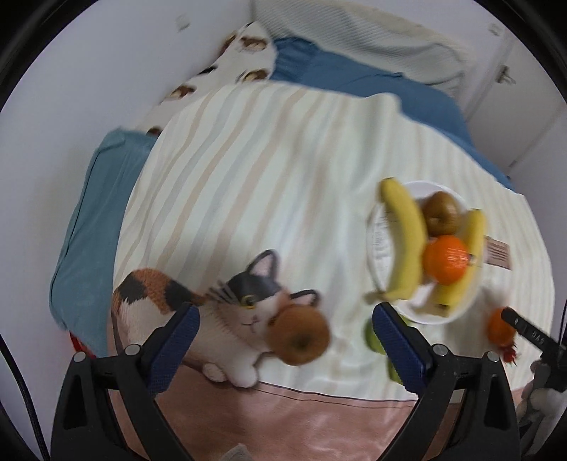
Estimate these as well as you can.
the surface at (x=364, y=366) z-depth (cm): 21.8
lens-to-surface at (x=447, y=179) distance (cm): 29.7
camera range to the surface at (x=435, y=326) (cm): 23.5
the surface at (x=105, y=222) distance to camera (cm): 51.0
